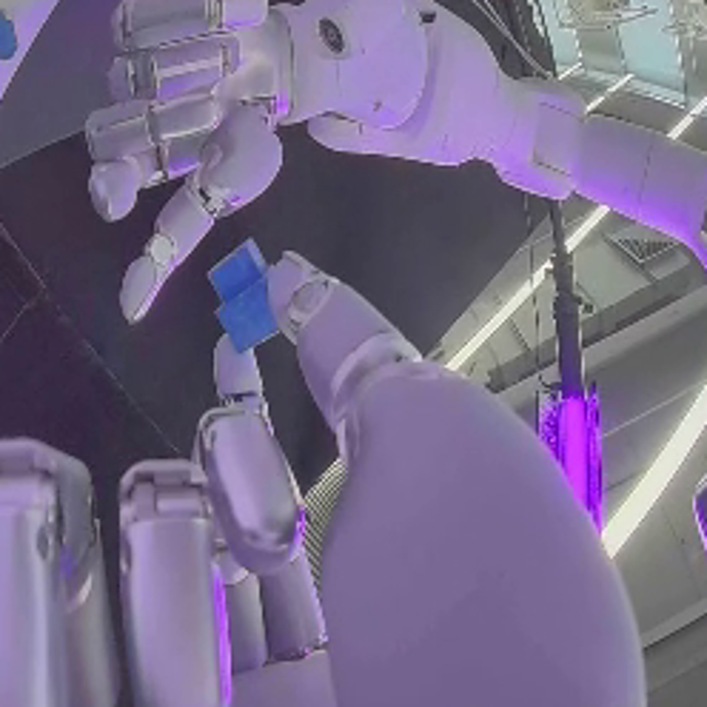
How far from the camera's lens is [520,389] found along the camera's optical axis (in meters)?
3.071

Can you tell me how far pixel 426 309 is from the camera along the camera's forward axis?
4.420 feet

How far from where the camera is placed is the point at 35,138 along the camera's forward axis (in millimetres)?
352

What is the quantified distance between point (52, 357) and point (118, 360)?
165mm

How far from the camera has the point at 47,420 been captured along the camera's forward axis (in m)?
0.680

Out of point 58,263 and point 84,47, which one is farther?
point 58,263

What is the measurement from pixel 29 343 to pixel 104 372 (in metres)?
0.189

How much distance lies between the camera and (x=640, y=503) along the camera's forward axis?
1.384 metres

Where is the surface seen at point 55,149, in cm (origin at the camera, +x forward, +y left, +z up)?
(63.3, 61.5, 37.2)

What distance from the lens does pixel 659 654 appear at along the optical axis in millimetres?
1131

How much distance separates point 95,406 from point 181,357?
0.237m

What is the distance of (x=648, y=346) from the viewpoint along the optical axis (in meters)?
2.604

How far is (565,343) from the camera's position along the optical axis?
617mm

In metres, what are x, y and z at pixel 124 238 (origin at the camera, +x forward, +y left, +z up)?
(0.767, 0.510, 0.224)

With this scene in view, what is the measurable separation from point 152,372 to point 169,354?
0.056 meters

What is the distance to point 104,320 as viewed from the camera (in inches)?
31.14

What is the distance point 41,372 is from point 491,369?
3281 millimetres

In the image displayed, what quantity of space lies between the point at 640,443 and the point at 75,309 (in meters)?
3.263

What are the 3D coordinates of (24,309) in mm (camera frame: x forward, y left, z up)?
(651, 709, 105)
